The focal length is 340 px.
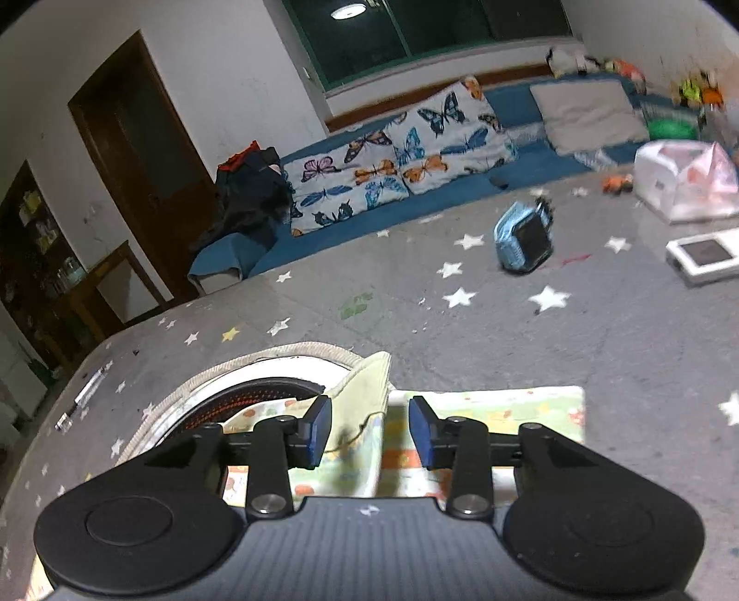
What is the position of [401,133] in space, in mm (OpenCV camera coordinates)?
(157, -917, 1506)

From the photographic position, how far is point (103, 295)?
242.4 centimetres

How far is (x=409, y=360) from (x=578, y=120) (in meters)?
1.800

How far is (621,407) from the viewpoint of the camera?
0.462 ft

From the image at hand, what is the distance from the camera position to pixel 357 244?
425mm

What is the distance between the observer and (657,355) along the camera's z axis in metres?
0.150

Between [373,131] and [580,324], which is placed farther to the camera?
[373,131]

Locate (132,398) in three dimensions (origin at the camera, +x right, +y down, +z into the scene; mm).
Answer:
(-296, 97, 349)

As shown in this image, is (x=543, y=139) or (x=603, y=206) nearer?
(x=603, y=206)

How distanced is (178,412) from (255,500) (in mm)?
295

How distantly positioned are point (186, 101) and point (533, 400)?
2.293 meters

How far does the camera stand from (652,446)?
0.381ft

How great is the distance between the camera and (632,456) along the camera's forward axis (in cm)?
11.9

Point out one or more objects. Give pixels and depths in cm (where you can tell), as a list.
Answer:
- shirt (489, 407): 16.6 cm
- blue toy (524, 238): 24.6 cm
- tissue pack (683, 180)

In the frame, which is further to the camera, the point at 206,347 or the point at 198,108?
the point at 198,108

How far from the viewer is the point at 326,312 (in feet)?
1.067

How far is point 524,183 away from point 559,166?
238 millimetres

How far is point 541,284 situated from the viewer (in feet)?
0.789
